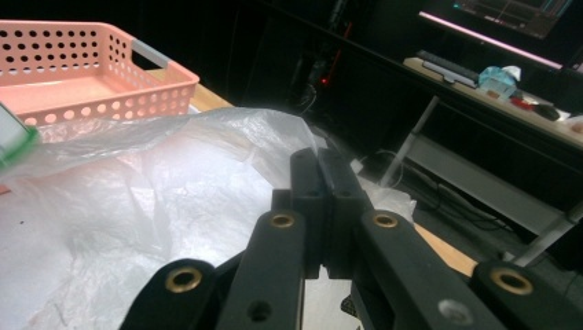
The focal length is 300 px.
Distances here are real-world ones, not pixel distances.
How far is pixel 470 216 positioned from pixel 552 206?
1.388ft

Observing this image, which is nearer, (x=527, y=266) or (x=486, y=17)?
(x=486, y=17)

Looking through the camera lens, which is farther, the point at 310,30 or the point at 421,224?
the point at 421,224

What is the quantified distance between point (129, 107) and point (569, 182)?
1.686 m

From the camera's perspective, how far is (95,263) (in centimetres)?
24.3

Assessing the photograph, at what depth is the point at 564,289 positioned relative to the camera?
57.50 inches

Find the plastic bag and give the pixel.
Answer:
(171,179)

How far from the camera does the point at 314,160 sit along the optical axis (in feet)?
0.358

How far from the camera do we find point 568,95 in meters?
1.247

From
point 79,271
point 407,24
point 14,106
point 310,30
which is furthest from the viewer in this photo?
point 407,24

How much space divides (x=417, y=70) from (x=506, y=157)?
739 millimetres

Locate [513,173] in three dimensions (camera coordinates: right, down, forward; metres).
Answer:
(1.045, 0.043, 1.392)

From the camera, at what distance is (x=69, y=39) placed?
419 millimetres

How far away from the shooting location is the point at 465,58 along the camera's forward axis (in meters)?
1.429

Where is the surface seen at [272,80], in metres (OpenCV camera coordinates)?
(-0.096, -0.447, 1.583)

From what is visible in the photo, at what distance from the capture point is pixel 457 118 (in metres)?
1.432

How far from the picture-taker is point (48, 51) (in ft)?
1.331

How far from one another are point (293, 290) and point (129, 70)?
0.493 meters
